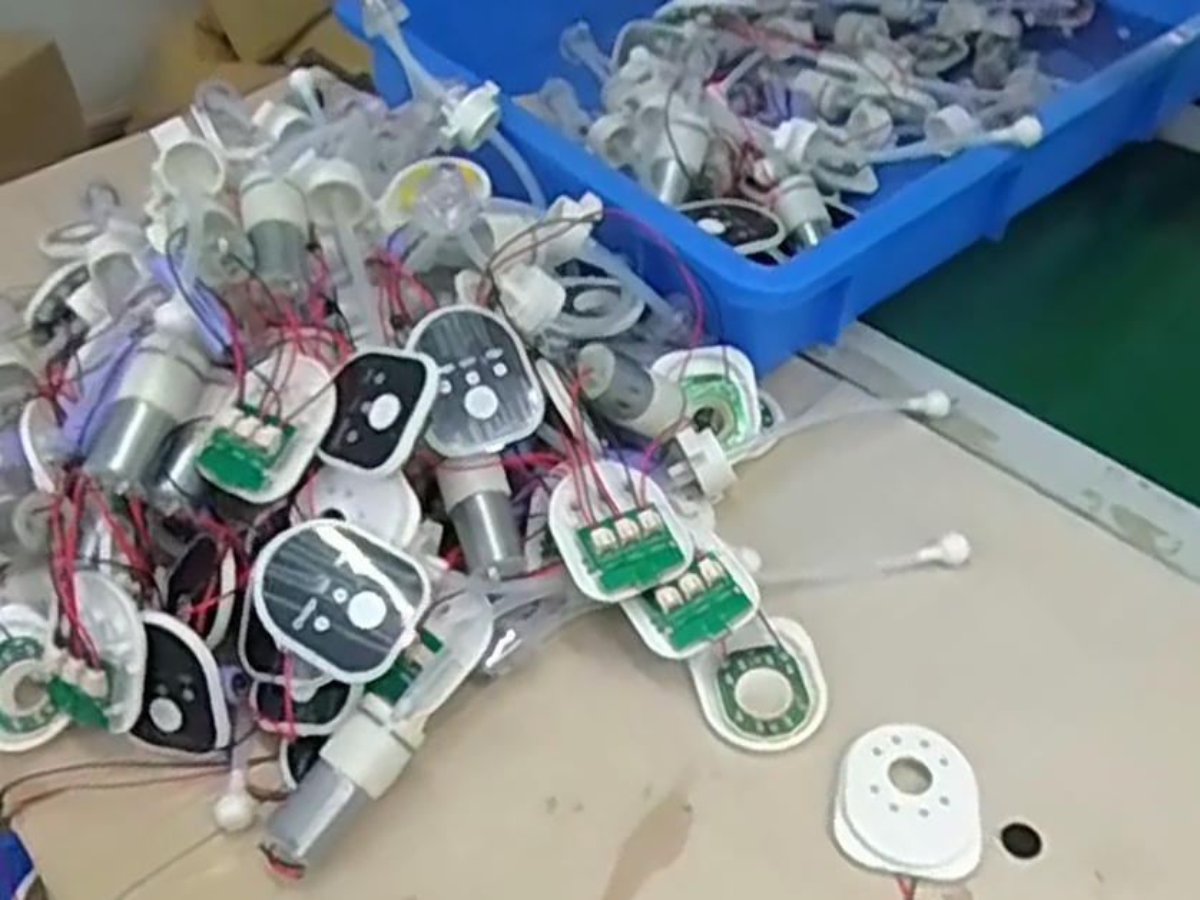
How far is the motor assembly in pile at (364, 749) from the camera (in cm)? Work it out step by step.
Opposite edges: (486, 596), (278, 864)
Actual span: about 12.4 cm
Span in the image = sqrt((486 - 278)^2 + (864 - 596)^2) = 339 px
Focal length: about 1140 px
Depth = focal length * actual span / span in the image = 1140 * 12.4 / 339 = 41.7 cm
